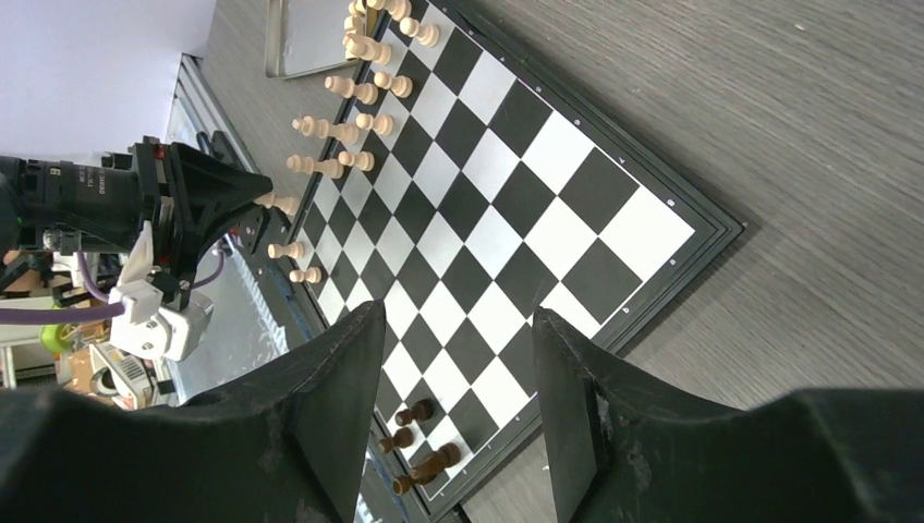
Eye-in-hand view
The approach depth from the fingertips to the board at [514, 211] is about 132mm.
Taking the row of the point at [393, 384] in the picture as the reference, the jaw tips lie above it.
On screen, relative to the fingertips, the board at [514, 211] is higher.
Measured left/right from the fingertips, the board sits 34mm to the right.
